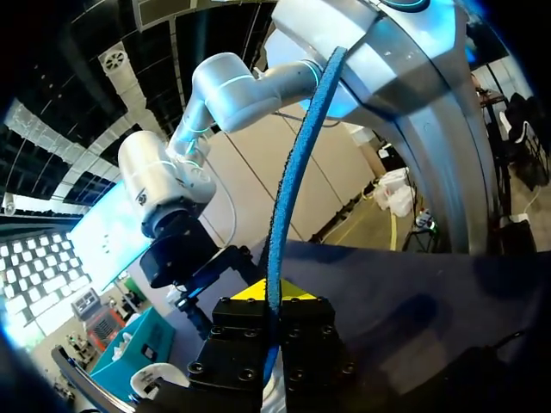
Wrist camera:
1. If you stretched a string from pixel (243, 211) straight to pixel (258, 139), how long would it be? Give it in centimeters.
about 92.3 cm
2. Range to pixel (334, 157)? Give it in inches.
about 97.8 in
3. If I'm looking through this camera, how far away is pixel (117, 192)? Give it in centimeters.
about 115.0 cm
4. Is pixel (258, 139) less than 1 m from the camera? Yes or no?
no
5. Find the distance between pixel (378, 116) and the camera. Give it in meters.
about 0.396 m
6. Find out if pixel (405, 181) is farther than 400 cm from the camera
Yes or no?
no
